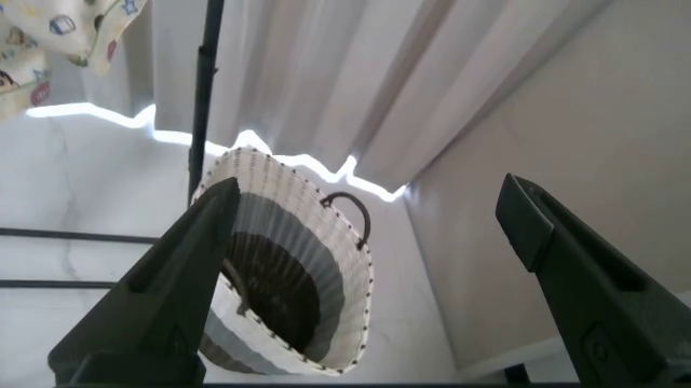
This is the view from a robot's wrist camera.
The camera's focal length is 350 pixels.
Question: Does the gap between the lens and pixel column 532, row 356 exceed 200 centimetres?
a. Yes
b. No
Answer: b

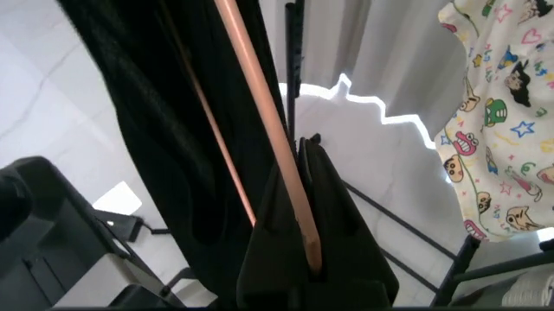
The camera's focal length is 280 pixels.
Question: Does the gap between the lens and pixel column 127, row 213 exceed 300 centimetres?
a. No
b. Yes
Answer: a

